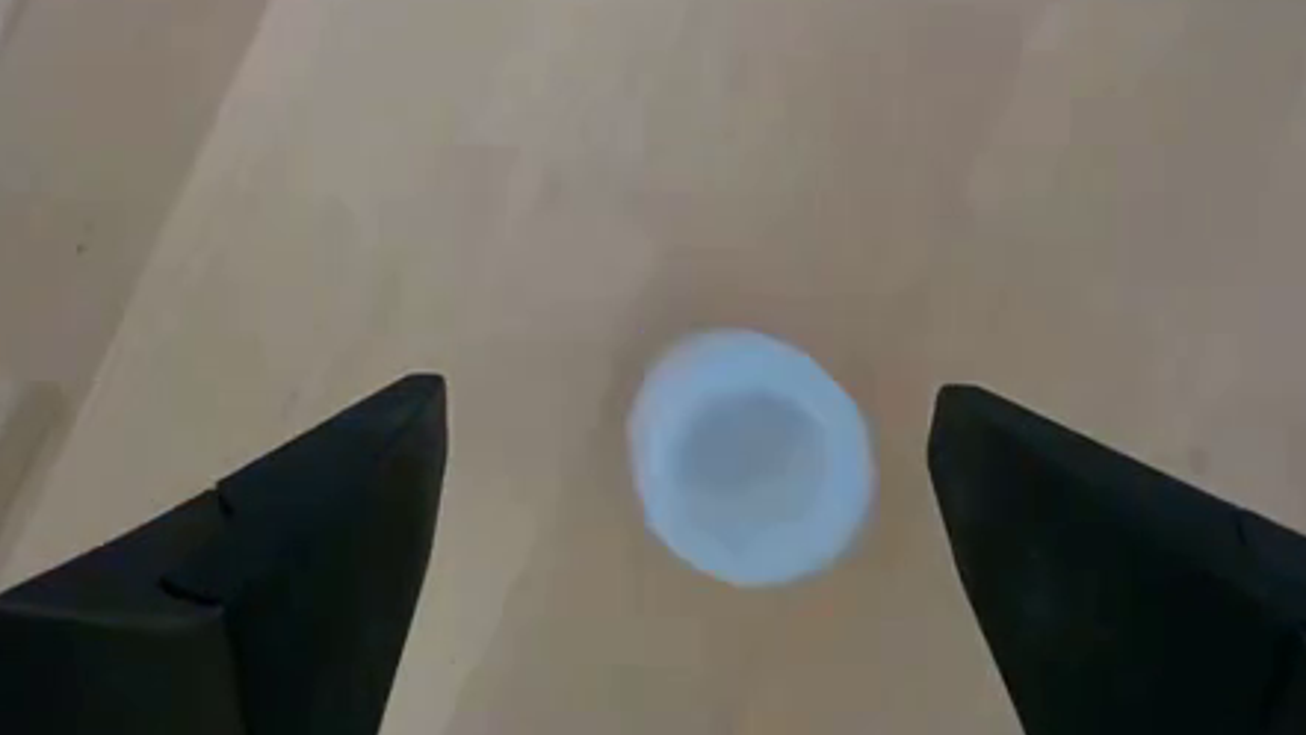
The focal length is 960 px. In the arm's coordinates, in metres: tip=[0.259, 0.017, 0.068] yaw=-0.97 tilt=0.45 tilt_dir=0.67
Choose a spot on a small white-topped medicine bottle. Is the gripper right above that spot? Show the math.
Small white-topped medicine bottle: at (751, 459)
Going straight down, the gripper lands at: (673, 399)
Error right in the image ≈ 0.014 m
Error up in the image ≈ -0.011 m
Image right, in the arm's axes = (cos(yaw), sin(yaw)) = (cos(-0.97), sin(-0.97)) = (0.565, -0.825)
Image up, in the arm's axes = (-sin(yaw), cos(yaw)) = (0.825, 0.565)
Move = error right · image right + error up · image up = 0.014 · (0.565, -0.825) + (-0.011) · (0.825, 0.565) = (-0.001, -0.018) m
Target = tip + move = (0.259, 0.017) + (-0.001, -0.018) = (0.258, -0.001) m
Distance to move = √((-0.001)² + (-0.018)²) = 0.018 m
Lined up (within 0.02 m)? 0.018 < 0.02, so yes
